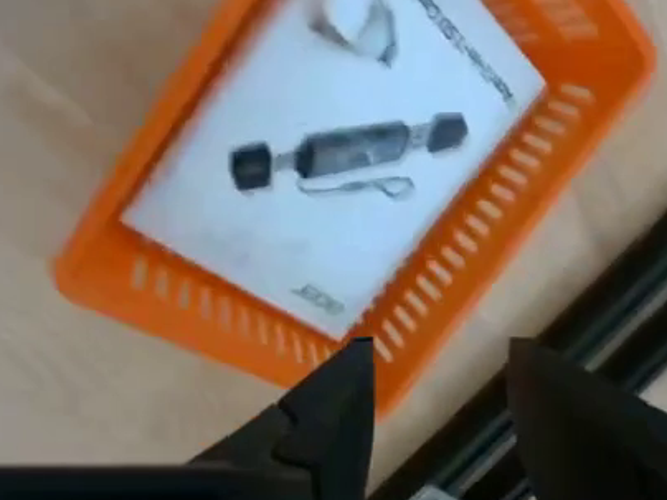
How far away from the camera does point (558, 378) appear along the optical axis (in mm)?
80

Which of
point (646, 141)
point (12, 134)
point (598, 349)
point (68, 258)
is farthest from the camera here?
point (598, 349)

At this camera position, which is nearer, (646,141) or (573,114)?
(573,114)

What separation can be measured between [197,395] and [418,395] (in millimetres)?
107

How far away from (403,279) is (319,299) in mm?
36

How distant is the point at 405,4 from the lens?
0.186 m

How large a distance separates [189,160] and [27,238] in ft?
0.189

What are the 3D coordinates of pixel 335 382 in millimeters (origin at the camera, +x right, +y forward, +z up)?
(1, 82, -20)

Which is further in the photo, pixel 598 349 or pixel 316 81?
pixel 598 349

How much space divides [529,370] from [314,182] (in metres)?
0.129

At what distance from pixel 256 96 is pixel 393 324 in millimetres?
102

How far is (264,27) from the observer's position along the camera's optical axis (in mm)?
178

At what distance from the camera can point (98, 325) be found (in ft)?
0.667

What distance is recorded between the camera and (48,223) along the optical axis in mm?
185

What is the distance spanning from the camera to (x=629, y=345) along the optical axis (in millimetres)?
288

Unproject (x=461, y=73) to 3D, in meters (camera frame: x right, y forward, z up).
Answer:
(0.049, 0.201, 0.067)

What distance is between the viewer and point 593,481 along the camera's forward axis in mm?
66

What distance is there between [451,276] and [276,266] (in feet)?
0.224

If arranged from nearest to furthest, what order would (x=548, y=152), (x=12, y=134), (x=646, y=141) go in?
(x=12, y=134), (x=548, y=152), (x=646, y=141)

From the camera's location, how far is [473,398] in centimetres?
27.6

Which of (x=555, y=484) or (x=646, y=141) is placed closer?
(x=555, y=484)

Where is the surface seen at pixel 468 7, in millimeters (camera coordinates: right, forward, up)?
(49, 192, 88)

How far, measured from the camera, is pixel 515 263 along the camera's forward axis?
9.82 inches
